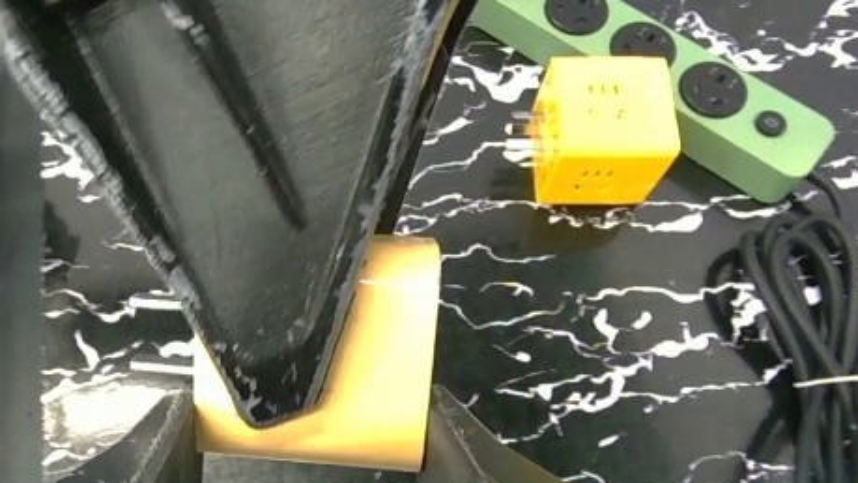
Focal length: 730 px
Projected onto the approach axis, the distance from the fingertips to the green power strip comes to 24.5 centimetres.
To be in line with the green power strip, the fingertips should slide 23.3 centimetres right.
